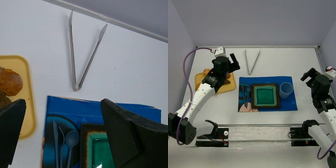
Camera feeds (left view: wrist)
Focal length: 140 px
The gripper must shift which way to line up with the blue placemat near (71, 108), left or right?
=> right
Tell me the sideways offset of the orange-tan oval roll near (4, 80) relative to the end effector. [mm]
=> left by 149 millimetres
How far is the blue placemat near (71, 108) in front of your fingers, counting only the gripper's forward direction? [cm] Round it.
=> 11 centimetres
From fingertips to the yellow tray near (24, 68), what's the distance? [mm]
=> 266 millimetres
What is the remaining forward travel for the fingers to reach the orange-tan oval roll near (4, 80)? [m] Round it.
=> 0.14 metres
